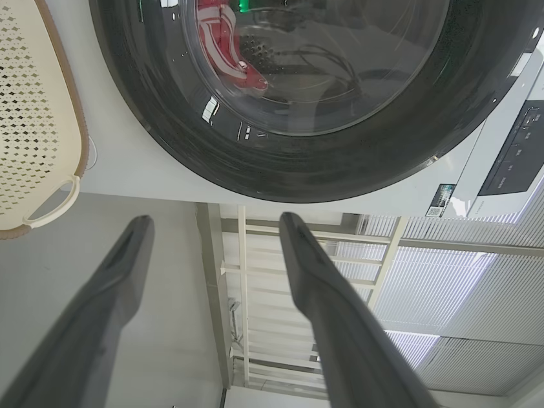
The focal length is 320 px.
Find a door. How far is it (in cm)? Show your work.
Location: (123, 72)
Edge pixels: (110, 73), (510, 73)
Size in pixels = 510 - 110 = 400 px
True size ≈ 45.8 cm
Distance = focal length * true size / size in pixels = 320 * 45.8 / 400 = 36.6 cm
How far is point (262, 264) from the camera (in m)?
2.064
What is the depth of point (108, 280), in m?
0.076
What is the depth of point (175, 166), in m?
0.529
